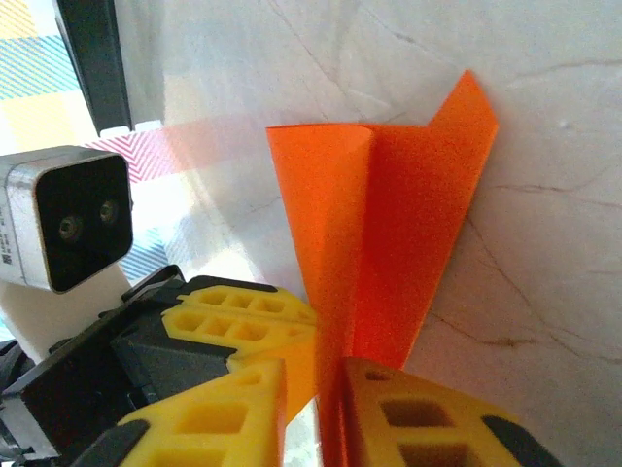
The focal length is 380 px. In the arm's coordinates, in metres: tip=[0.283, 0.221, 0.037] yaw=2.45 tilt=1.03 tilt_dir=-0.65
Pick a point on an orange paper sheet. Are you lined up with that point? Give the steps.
Orange paper sheet: pixel (376, 195)
Going straight down, the gripper lands at: (377, 347)
Gap right in the picture ≈ -0.005 m
Gap up in the picture ≈ 0.042 m
Picture right, in the arm's axes = (cos(yaw), sin(yaw)) = (cos(2.45), sin(2.45)) = (-0.770, 0.638)
Picture up, in the arm's axes = (-sin(yaw), cos(yaw)) = (-0.638, -0.770)
Move = gap right × picture right + gap up × picture up = -0.005 × (-0.770, 0.638) + 0.042 × (-0.638, -0.770) = (-0.023, -0.036) m
New position = tip + move = (0.283, 0.221) + (-0.023, -0.036) = (0.260, 0.185) m
Length of the move = √((-0.023)² + (-0.036)²) = 0.043 m
Lined up (within 0.02 m)? 0.043 ≥ 0.02, so no
